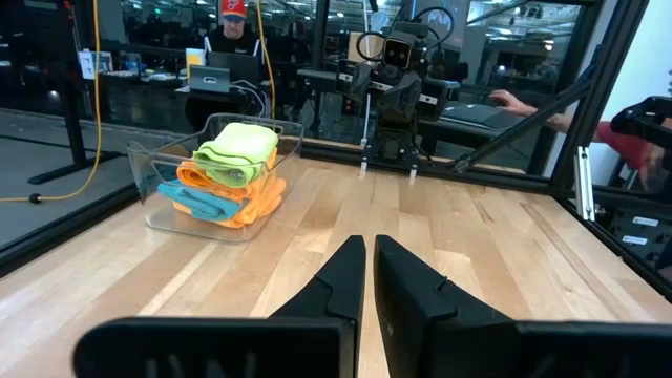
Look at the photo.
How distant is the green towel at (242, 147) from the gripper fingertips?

35.9 centimeters.

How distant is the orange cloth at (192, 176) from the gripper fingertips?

36.0 centimeters.

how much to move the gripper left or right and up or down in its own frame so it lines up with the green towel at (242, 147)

13.5 centimeters to the left, then 3.8 centimeters down.

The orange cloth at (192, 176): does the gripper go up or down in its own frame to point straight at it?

Down.

